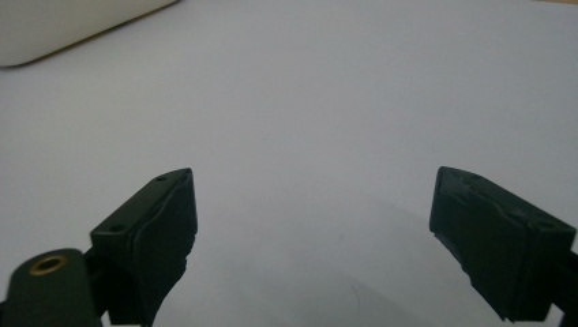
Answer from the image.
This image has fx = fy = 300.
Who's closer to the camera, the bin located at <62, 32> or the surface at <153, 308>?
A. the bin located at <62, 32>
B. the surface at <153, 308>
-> B
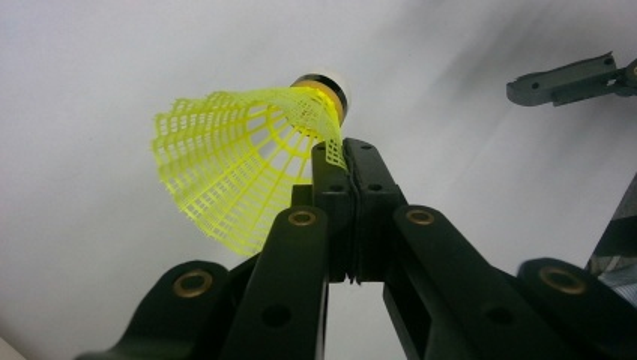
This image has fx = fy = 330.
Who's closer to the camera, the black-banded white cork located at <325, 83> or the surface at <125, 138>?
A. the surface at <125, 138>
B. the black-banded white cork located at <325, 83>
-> B
